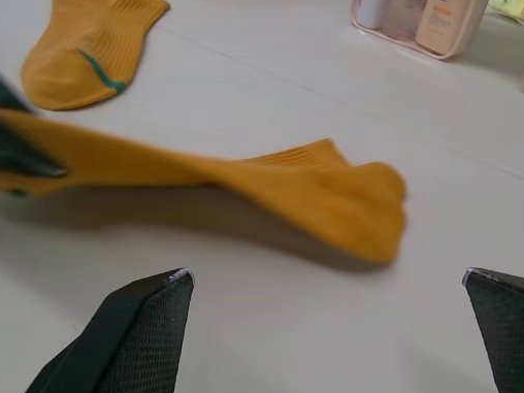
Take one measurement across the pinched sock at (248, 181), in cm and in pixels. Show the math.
Real size: about 16.5 cm
Edge pixels: (24, 138), (402, 211)
Apparent size = sqrt((402 - 24)^2 + (211 - 138)^2) = 385 px
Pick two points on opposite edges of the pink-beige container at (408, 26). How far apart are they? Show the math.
Real size: about 11.1 cm
Edge pixels: (357, 26), (478, 26)
Apparent size = 478 - 357 = 121 px
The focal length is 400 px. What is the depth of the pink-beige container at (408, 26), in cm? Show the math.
Depth = focal length * real size / apparent size = 400 * 11.1 / 121 = 36.7 cm
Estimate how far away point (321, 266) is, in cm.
17.7
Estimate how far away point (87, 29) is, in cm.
29.8
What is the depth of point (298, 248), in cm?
18.3
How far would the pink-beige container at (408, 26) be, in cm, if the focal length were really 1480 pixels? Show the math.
Depth = focal length * real size / apparent size = 1480 * 11.1 / 121 = 135.8 cm
